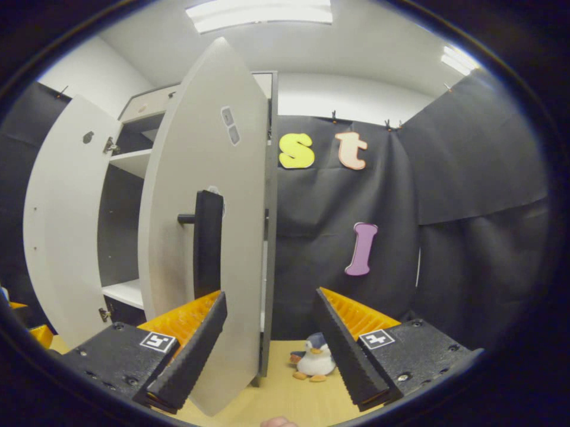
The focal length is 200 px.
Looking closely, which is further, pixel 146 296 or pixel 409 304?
pixel 409 304

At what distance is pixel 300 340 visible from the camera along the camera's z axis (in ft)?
2.584

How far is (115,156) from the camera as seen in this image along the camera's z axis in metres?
0.356

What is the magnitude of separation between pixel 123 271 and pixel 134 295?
135mm

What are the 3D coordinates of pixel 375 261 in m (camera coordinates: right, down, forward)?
(0.468, 0.273, 0.867)

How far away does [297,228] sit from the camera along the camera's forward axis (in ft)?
2.917

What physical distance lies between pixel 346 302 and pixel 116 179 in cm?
66.5

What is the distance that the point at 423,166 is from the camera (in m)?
0.808

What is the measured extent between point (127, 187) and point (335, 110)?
121.5 cm

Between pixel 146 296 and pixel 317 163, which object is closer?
pixel 146 296

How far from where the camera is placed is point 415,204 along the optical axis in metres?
0.876

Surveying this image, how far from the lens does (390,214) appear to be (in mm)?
894

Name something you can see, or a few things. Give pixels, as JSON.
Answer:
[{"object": "dark vertical handle", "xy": [208, 243]}]

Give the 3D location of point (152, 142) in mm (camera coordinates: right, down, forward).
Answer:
(-503, -325, 560)

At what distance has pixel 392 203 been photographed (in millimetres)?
906

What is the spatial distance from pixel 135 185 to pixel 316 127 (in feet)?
3.209

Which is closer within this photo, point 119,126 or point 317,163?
point 119,126

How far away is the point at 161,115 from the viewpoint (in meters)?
0.395
